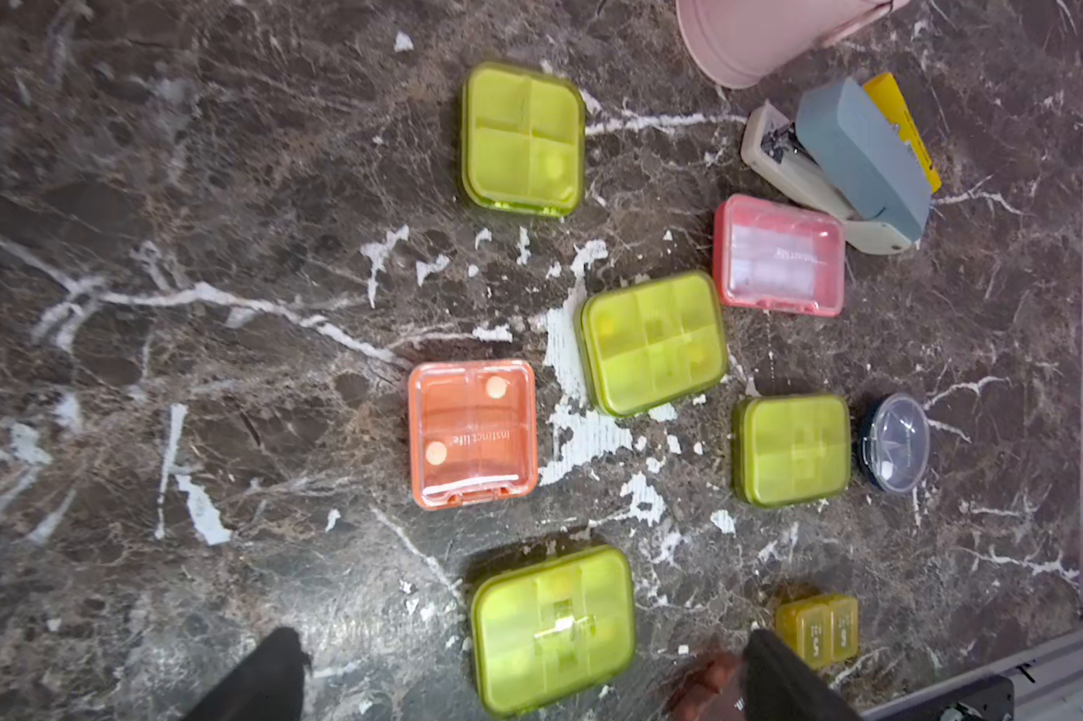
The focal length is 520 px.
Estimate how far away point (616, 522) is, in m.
0.32
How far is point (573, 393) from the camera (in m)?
0.31
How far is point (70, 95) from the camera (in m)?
0.22
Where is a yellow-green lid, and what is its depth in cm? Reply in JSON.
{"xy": [555, 611], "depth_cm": 28.3}
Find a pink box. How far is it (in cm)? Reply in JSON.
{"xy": [781, 245], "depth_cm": 35.0}
